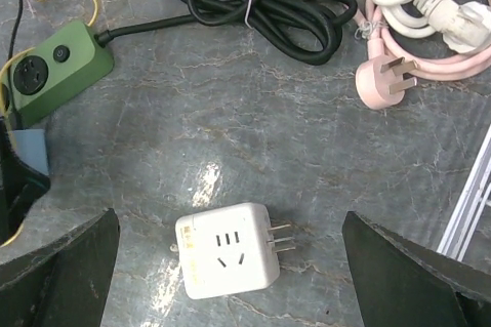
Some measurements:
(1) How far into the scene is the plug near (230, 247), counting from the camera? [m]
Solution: Roughly 0.26 m.
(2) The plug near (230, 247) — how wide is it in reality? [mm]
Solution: Roughly 77 mm.
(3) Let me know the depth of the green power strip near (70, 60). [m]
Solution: Roughly 0.35 m.
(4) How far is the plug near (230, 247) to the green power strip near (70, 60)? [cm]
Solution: Roughly 22 cm.
